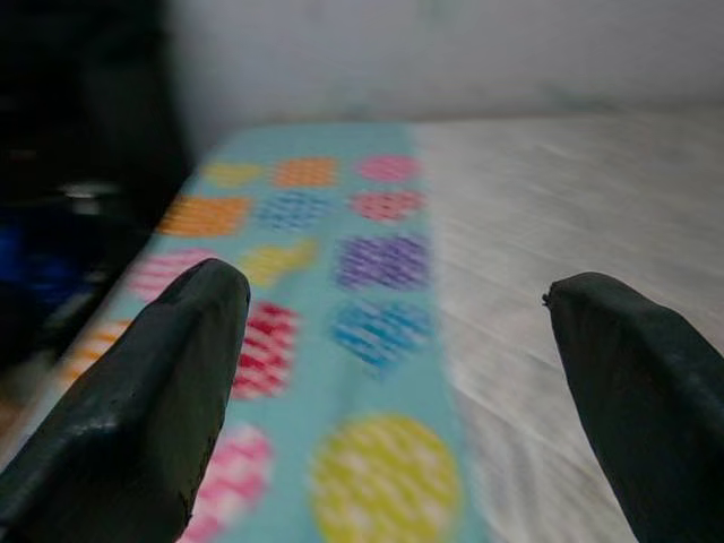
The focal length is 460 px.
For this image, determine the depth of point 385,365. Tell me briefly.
52 cm.

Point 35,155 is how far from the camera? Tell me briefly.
Roughly 92 cm from the viewpoint.

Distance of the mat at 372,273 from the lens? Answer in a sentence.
It's about 66 cm away.

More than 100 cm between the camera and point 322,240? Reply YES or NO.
NO

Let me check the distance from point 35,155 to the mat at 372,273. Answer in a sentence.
The distance is about 76 cm.

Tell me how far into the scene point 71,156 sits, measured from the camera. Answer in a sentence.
I'd estimate 93 cm.

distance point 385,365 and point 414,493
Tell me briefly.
Just about 15 cm.

